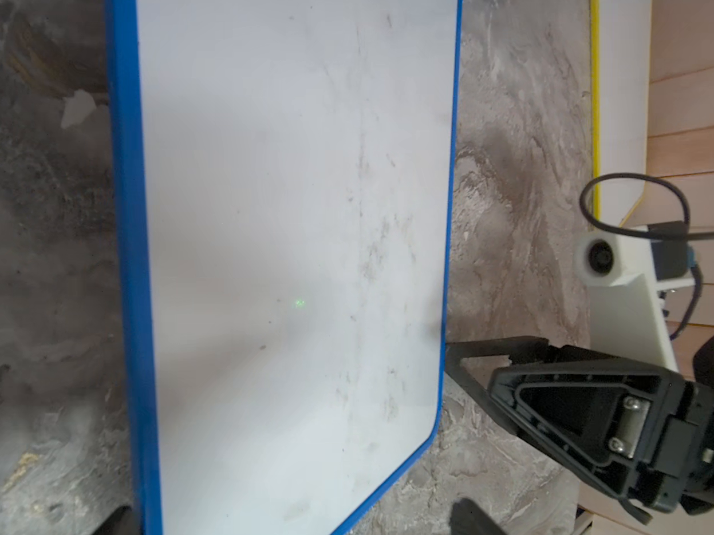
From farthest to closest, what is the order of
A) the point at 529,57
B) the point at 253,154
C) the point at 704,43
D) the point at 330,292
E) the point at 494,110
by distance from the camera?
the point at 704,43 > the point at 529,57 > the point at 494,110 > the point at 330,292 > the point at 253,154

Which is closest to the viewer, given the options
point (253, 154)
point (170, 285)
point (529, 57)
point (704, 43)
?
point (170, 285)

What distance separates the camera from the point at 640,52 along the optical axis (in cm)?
52.5

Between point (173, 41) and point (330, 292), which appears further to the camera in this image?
point (330, 292)

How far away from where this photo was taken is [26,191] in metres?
0.098

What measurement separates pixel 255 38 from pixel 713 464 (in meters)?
0.289

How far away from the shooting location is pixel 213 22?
0.333ft

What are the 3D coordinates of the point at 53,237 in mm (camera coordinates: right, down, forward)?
(-90, -9, 103)

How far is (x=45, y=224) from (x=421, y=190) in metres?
0.154

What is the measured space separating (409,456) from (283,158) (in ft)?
0.568

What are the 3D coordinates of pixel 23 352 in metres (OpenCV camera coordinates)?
(-0.098, 0.023, 0.098)

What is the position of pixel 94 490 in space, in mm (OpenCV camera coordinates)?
(-88, 70, 112)

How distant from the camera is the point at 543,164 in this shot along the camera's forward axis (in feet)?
1.169

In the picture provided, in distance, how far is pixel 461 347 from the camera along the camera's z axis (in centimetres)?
26.6

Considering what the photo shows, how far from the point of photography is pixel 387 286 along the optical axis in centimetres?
18.1

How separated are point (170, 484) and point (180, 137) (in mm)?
85

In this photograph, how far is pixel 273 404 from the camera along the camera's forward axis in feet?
0.411

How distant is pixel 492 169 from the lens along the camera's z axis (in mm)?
294

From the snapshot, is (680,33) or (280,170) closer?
(280,170)

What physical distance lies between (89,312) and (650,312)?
269 mm

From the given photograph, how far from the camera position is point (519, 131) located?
1.051 feet

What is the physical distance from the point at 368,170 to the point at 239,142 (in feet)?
0.213
